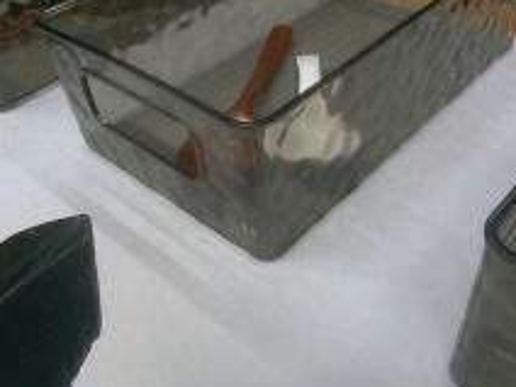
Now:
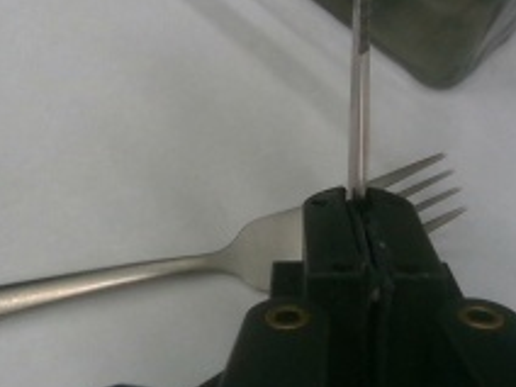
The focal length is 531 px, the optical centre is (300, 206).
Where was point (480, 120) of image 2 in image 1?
[298, 279]
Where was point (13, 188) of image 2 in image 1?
out of view
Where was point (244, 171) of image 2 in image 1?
[113, 338]
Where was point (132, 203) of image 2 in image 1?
hidden
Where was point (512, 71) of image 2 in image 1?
[327, 239]
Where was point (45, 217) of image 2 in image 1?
out of view
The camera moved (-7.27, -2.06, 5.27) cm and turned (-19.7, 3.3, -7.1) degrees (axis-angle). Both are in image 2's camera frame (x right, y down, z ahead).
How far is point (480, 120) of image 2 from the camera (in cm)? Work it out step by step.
Same point in image 1: (298, 279)
Lens distortion: small
Corrected for the turn = (298, 279) rotated by (19.7, -3.3, 7.1) degrees = (269, 92)
Shift in x = 269 - 480 = -211 px
Pixels from centre = 269 - 300 = -31 px
Depth = (focal length × move right - pixels from centre × move ahead) / shift = (531 × (-7.27) - (-31) × 5.27) / (-211) = (-3860.37 - (-163.37)) / (-211) = -3697 / (-211) = 17.5 cm
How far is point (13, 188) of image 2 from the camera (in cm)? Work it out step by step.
Same point in image 1: out of view, so can't triangulate
Estimated depth ≈ 15.3 cm
